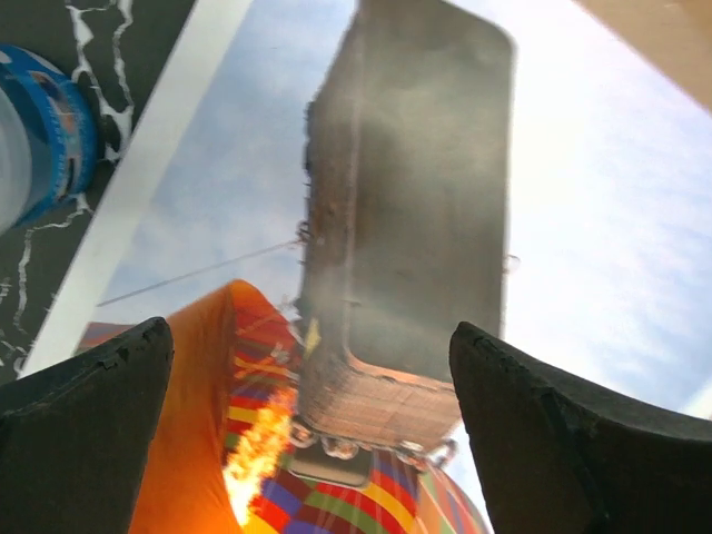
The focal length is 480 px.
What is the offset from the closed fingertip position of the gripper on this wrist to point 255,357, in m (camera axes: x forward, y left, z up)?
(0.068, 0.032, -0.022)

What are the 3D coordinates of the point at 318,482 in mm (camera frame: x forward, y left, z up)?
(242, 19, -110)

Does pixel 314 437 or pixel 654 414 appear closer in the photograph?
pixel 654 414

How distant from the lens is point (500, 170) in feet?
0.660

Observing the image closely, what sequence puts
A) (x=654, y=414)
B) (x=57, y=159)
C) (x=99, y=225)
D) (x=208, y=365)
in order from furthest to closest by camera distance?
(x=208, y=365) → (x=99, y=225) → (x=57, y=159) → (x=654, y=414)

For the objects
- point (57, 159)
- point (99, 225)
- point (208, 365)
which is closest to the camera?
point (57, 159)

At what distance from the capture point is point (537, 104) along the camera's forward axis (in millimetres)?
193

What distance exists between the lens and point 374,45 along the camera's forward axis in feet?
0.597

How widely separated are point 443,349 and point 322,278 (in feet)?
0.217

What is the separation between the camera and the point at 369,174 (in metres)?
0.197

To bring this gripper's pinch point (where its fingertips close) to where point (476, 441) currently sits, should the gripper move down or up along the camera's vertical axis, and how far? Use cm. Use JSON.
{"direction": "down", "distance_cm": 2.6}

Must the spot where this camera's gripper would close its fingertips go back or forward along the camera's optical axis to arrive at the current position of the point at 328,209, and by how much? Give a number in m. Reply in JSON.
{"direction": "forward", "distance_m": 0.052}

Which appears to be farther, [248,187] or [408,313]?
[408,313]

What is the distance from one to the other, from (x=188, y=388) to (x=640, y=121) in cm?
22.2

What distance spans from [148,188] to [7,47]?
0.066 meters

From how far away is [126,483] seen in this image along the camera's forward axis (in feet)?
0.358

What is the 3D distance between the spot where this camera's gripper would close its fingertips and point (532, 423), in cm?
7.3

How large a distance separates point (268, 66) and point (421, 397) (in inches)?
6.33

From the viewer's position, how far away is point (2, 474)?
6.5cm

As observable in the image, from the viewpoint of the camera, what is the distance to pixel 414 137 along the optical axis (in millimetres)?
194

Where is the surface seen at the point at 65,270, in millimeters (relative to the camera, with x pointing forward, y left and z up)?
(199, 127, -2)

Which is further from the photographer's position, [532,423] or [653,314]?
[653,314]

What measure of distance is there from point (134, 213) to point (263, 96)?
7.1cm

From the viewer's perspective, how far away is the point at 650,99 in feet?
0.643

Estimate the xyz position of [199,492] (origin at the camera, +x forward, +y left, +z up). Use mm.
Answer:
(237, 80, -115)

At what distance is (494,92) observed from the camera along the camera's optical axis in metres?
0.191

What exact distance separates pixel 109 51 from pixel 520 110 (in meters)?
0.159
